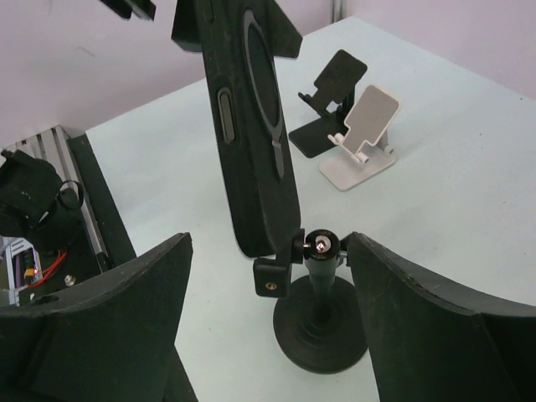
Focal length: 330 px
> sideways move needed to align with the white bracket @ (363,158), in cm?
right by 13.0 cm
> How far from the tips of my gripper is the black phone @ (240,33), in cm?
8.5 cm
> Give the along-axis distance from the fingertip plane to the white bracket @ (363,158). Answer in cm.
25.7 cm
